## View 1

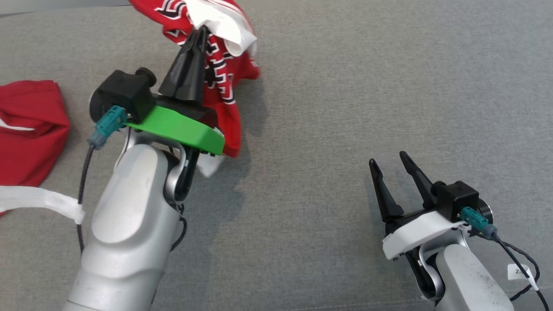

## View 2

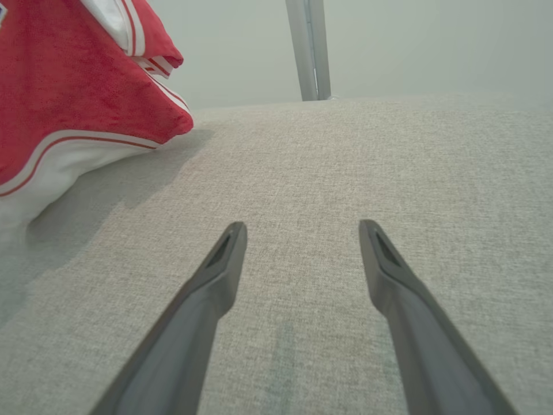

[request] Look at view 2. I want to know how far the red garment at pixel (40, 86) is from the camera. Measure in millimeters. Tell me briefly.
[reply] Estimated at 209 mm.
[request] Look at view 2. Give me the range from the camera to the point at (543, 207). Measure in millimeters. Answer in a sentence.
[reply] The camera is 156 mm from the point at (543, 207).
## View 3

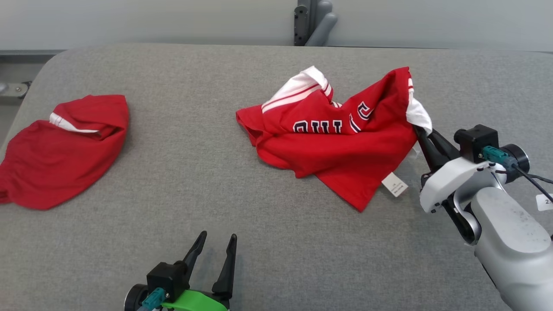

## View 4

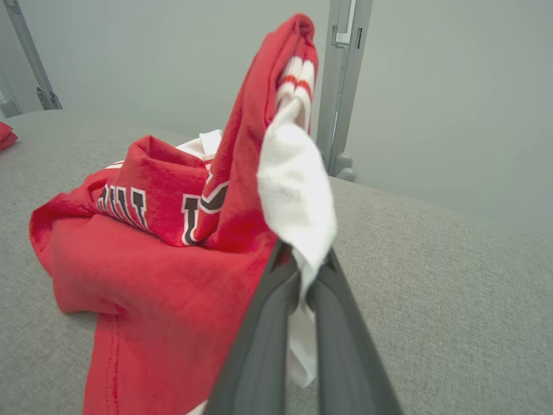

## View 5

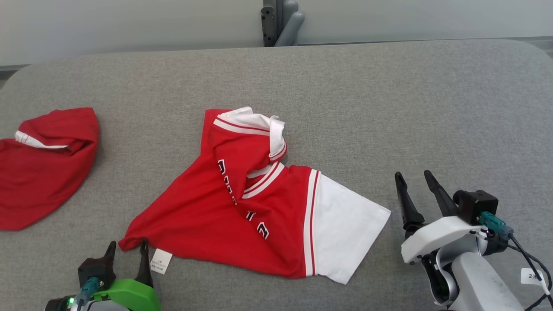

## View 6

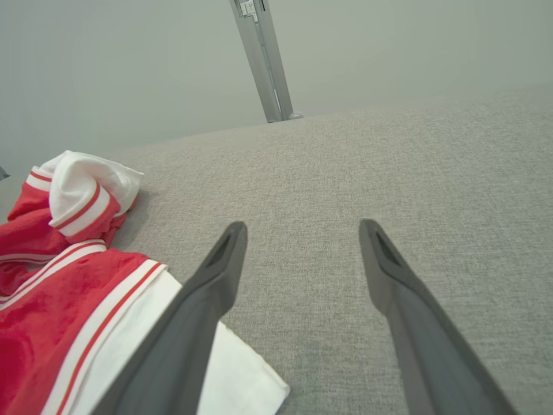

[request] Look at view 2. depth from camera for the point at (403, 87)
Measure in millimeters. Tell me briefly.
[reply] 607 mm from the camera.
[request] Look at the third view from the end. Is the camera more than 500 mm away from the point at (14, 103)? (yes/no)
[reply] Yes.
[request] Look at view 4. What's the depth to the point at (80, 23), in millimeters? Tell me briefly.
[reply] Around 789 mm.
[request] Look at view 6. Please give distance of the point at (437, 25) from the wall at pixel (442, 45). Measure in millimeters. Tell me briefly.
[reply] roughly 42 mm
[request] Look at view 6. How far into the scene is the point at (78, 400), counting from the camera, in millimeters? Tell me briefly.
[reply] Estimated at 159 mm.
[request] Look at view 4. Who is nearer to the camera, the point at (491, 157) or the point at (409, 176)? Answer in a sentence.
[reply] The point at (491, 157) is closest.
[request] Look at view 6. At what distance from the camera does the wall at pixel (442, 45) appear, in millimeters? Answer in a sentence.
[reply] The camera is 554 mm from the wall at pixel (442, 45).
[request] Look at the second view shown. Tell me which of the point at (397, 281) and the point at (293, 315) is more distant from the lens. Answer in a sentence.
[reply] The point at (293, 315) is the more distant one.
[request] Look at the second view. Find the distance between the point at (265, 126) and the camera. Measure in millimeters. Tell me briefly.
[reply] 310 mm, roughly.
